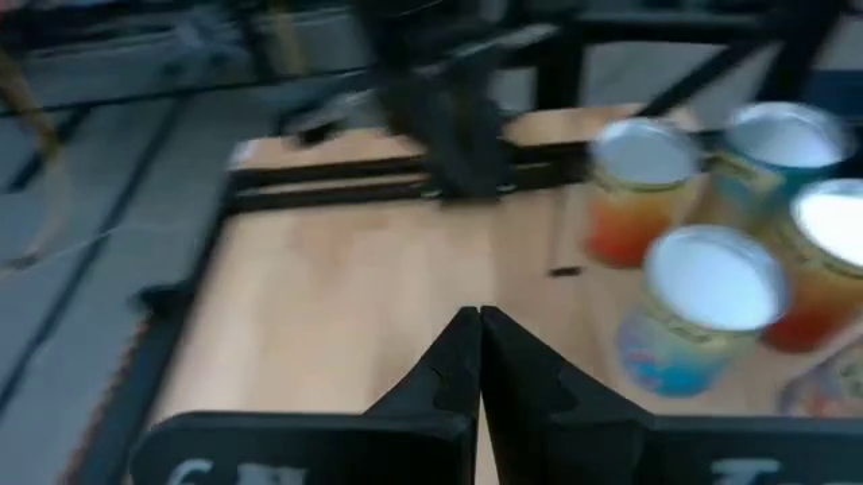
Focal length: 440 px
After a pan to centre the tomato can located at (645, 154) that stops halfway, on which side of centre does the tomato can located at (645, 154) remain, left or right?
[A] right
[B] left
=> A
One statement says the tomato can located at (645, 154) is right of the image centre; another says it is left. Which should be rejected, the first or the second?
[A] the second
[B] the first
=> A
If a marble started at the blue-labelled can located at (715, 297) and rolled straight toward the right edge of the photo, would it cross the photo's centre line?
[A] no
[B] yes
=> A
